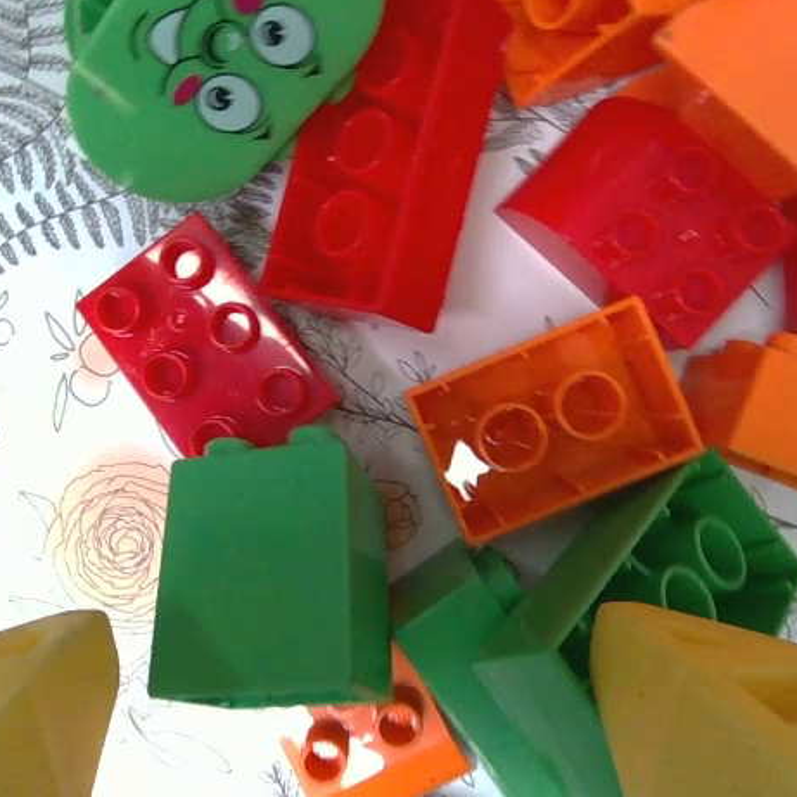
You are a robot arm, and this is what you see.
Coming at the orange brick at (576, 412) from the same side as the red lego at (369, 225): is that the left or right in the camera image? Left
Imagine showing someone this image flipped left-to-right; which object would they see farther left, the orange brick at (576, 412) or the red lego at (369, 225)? The orange brick
